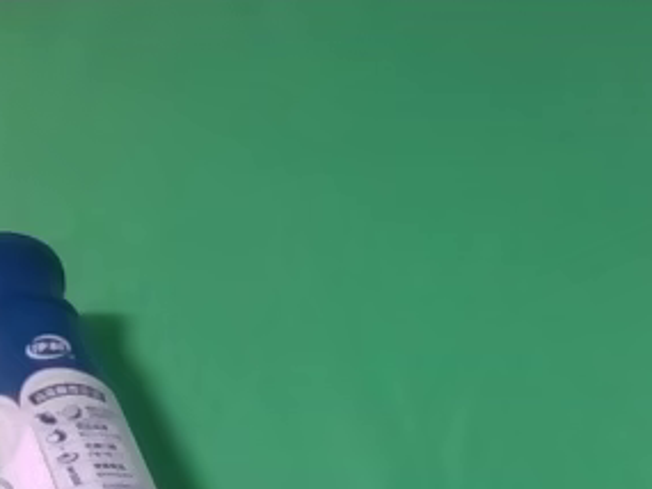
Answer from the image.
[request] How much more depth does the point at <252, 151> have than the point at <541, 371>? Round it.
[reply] 0.09 metres.
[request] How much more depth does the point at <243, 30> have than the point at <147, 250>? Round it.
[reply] 0.10 metres.
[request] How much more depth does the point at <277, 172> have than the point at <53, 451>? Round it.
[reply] 0.16 metres.
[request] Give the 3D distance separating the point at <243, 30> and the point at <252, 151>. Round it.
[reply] 0.09 metres.
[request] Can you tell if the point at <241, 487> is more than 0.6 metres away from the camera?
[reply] No.
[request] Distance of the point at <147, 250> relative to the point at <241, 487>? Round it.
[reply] 0.12 metres.
